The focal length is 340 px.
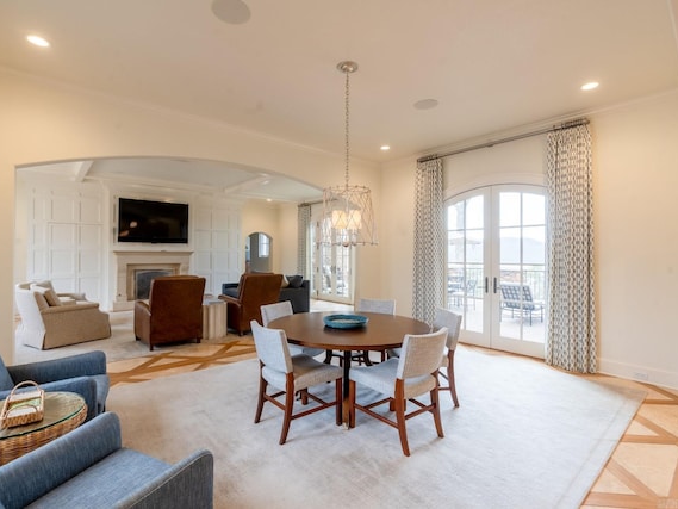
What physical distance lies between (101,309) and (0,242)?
5285 mm

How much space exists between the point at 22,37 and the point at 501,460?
4.68 m

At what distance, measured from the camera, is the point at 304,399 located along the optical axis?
3.03 meters

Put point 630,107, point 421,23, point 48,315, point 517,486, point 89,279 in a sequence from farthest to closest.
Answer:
point 89,279, point 48,315, point 630,107, point 421,23, point 517,486

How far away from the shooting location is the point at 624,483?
217 centimetres

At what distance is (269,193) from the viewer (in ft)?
30.6

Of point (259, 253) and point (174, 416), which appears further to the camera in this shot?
point (259, 253)

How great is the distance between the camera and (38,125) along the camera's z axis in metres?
3.12

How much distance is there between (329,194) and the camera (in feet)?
11.2

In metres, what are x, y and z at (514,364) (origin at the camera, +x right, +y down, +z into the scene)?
(2.13, 1.34, 4.32)

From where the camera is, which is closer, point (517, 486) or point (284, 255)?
point (517, 486)

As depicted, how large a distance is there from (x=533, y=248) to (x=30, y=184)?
901cm

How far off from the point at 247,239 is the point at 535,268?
8.29 metres

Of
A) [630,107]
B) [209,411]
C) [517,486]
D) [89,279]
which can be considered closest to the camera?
[517,486]

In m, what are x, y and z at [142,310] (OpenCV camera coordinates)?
(-2.86, 0.81, 4.87)

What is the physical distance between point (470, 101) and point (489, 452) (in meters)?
3.35

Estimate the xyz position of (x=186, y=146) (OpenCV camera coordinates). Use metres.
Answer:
(-1.82, -1.29, 4.01)

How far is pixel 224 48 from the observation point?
272cm

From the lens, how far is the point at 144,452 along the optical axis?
2.33m

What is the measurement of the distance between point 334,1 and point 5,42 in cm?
263

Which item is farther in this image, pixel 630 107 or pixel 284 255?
pixel 284 255

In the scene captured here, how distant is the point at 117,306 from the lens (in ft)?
24.8

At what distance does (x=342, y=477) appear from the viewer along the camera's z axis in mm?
2120
